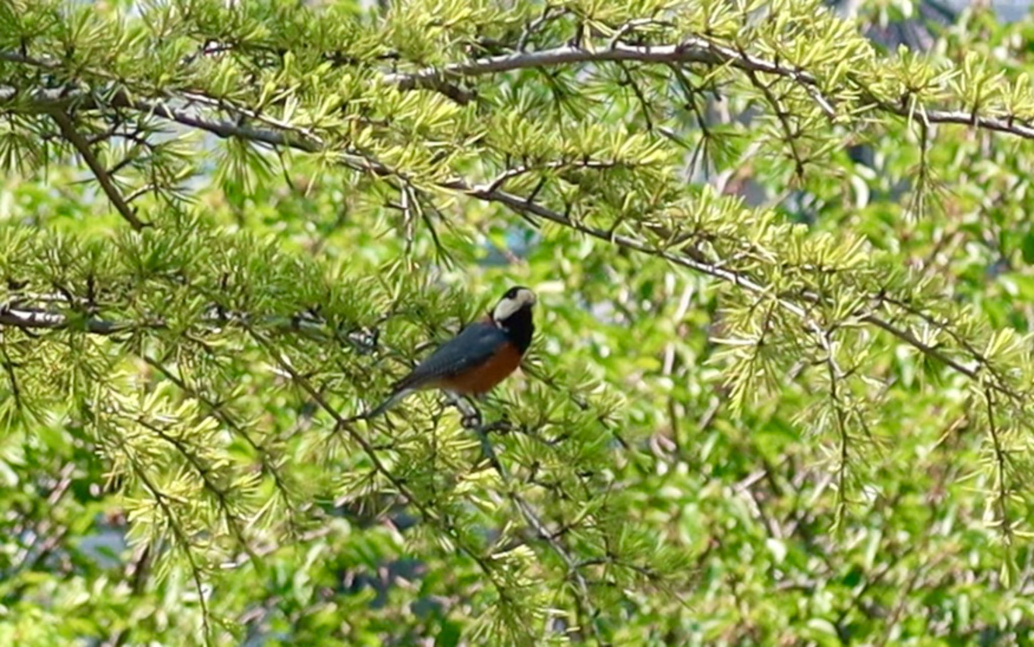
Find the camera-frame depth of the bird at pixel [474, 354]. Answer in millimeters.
Close to 1568 mm.
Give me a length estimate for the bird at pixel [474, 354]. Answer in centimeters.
Best guess, 13.0 cm.
